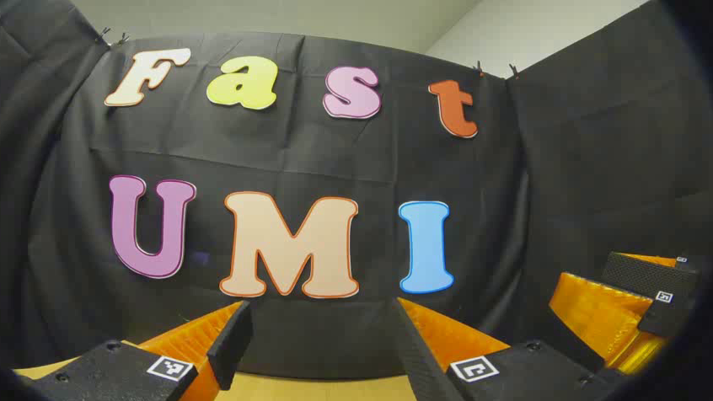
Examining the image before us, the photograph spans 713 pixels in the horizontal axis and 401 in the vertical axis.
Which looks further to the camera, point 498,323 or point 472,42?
point 472,42

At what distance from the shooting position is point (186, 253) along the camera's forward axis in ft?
1.834

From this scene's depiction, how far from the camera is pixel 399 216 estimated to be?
0.719 metres

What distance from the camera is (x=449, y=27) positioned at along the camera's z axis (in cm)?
180.9

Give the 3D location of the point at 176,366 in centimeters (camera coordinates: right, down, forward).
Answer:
(-5.6, 6.4, 5.7)

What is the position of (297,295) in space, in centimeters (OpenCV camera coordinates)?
(-13.5, 26.2, 60.6)

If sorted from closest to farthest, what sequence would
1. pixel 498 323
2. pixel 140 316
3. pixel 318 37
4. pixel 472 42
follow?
pixel 140 316 → pixel 498 323 → pixel 318 37 → pixel 472 42

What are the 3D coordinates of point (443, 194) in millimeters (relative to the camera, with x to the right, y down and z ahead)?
(260, -19, 774)

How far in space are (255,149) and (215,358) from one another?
0.666m

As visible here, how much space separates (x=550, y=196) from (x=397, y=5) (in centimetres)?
202.0

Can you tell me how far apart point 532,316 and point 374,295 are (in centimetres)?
50.1

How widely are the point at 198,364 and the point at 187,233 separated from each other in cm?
61.4

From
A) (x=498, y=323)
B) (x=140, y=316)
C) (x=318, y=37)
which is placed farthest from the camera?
(x=318, y=37)

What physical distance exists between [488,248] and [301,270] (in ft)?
1.760

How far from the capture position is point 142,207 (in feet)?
1.776

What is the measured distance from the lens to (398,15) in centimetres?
176.2

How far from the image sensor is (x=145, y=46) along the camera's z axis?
0.615 m

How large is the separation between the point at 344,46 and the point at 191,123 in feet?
2.018

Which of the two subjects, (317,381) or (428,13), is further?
(428,13)

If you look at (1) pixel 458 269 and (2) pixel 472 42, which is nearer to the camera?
(1) pixel 458 269

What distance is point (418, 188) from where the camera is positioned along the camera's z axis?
763mm

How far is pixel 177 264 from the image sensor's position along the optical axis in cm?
54.3

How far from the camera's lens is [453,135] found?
2.751 feet
